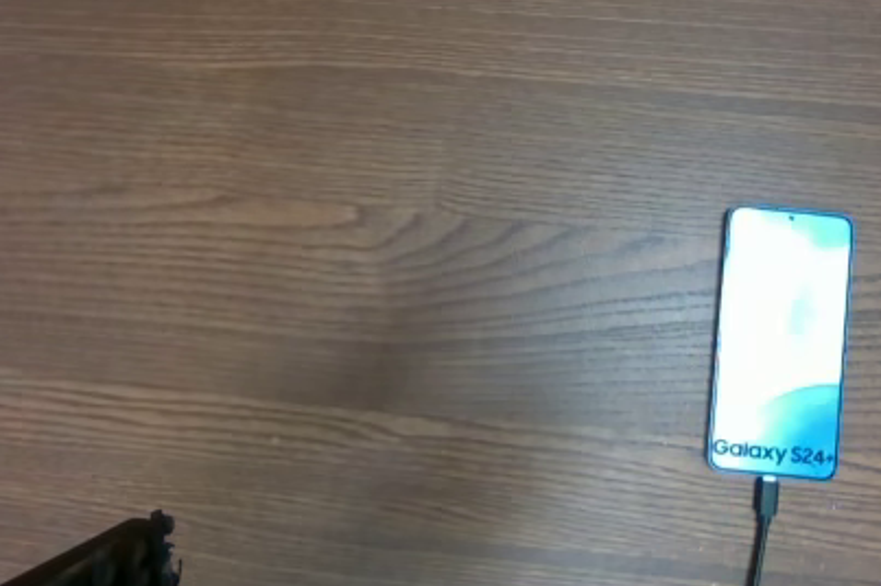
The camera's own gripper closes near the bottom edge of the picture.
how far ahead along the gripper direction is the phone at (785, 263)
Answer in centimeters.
about 32.0 centimeters
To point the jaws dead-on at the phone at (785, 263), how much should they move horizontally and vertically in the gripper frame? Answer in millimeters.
162 millimeters to the right and 88 millimeters down
